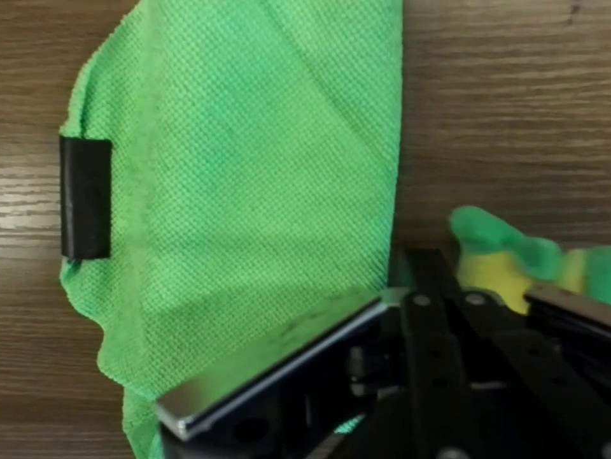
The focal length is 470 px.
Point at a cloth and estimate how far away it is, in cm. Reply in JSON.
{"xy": [246, 178], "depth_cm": 17.1}
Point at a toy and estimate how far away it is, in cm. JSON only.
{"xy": [543, 258], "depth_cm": 15.3}
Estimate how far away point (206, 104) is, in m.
0.16
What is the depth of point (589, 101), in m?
0.17
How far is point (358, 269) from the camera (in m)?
0.18
